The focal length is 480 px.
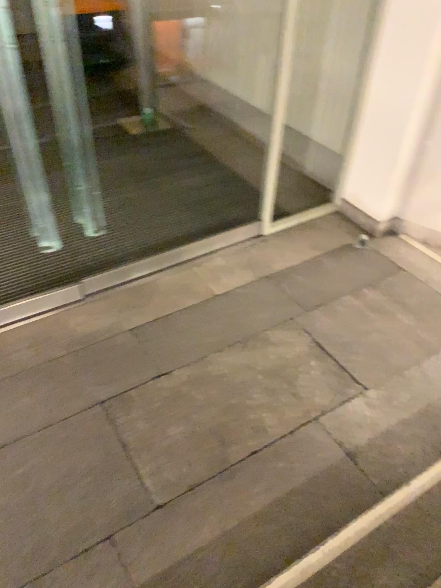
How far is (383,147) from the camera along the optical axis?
119 inches

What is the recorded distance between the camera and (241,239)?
10.5 feet

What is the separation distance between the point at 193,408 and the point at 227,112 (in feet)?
10.6

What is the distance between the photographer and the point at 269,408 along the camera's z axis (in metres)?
2.18

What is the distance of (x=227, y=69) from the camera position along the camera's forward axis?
4297 millimetres

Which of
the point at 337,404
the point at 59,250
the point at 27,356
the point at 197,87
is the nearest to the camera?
the point at 337,404

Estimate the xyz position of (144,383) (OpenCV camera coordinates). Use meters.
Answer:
(-0.35, 0.45, 2.27)

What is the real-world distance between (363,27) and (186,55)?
6.46 feet

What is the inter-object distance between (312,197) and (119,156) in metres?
1.65

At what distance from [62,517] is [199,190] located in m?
2.51

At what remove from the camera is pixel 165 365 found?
2359 millimetres

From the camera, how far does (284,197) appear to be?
11.9ft

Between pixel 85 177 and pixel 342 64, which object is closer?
pixel 85 177

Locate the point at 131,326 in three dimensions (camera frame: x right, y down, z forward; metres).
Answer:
(-0.47, 0.20, 2.55)

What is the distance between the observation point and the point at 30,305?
2590 mm

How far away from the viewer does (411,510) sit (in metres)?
1.68

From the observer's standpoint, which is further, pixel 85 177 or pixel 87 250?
pixel 87 250

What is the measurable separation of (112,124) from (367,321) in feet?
10.4

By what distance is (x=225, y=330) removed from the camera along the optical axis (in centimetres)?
255

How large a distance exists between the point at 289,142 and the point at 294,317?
1.79 meters

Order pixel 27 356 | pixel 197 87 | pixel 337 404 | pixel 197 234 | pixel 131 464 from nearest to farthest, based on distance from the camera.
pixel 131 464 → pixel 337 404 → pixel 27 356 → pixel 197 234 → pixel 197 87

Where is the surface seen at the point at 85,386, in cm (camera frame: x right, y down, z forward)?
(-62, 46, 225)

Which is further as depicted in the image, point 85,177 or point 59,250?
point 59,250
